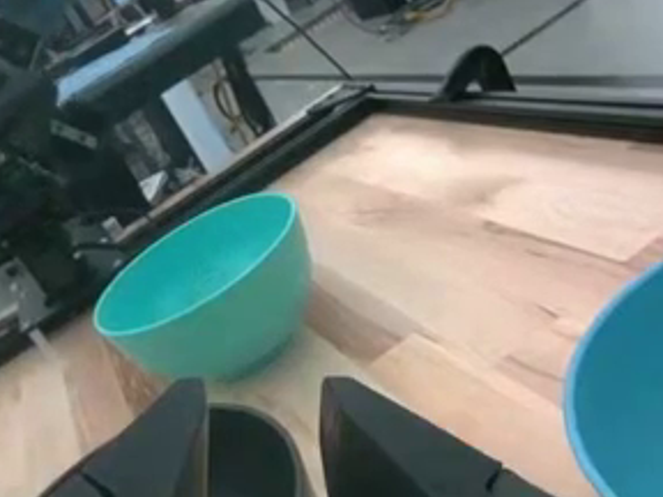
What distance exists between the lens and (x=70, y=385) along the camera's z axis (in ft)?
1.919

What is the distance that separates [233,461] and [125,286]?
23.1 cm

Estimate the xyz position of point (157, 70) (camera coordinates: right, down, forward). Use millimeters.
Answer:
(-255, -262, 1084)

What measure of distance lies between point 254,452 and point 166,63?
88.2 centimetres

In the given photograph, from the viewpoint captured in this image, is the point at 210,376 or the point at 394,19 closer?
the point at 210,376

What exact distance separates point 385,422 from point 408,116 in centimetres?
67.3

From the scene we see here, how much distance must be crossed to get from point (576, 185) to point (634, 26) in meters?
2.867

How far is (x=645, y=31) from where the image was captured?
2.989 metres

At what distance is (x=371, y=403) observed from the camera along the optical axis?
0.096 m

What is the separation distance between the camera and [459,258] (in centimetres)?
48.2

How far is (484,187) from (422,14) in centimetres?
420.6

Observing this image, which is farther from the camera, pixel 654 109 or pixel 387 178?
pixel 387 178

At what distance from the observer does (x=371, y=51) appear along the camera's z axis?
444.7 centimetres

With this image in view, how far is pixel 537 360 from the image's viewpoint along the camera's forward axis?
371mm

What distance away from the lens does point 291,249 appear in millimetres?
441

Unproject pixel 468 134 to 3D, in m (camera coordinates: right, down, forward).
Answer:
(0.107, -0.091, 0.638)

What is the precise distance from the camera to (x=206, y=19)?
1112 millimetres

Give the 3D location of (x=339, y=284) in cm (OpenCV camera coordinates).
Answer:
(0.4, 2.5, 52.3)

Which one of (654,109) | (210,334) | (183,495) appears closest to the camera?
(183,495)

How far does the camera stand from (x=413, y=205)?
57.4 cm

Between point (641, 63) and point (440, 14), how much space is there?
1778mm

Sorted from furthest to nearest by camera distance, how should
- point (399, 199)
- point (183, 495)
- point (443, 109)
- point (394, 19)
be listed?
point (394, 19) > point (443, 109) > point (399, 199) > point (183, 495)

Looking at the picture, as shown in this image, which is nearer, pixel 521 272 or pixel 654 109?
pixel 521 272
